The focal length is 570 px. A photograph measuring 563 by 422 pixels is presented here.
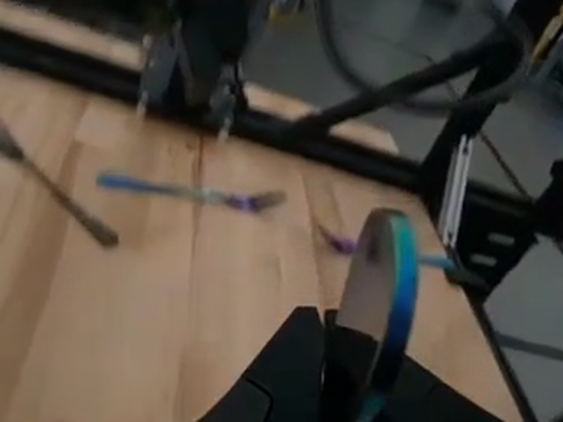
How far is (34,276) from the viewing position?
0.45 meters

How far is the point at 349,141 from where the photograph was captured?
84.5 centimetres

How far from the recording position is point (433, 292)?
65.8 cm

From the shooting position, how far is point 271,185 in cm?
70.6

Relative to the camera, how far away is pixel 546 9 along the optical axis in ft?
2.30

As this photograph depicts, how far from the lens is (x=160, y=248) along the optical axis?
535 mm

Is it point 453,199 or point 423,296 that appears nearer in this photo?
point 423,296

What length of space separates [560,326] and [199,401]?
94.36 inches

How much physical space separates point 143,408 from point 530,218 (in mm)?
709

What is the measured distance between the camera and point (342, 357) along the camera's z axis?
8.4 cm

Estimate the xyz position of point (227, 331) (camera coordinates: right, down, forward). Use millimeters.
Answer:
(-46, 103, 484)

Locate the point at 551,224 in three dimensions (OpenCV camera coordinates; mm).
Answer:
(429, 21, 904)

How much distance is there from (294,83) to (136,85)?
265.2 centimetres

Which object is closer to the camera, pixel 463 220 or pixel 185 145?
pixel 185 145

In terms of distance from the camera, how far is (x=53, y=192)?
0.54m

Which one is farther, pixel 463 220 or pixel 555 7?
pixel 463 220

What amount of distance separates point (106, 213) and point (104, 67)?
11.16 inches

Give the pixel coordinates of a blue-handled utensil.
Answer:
(382, 299)
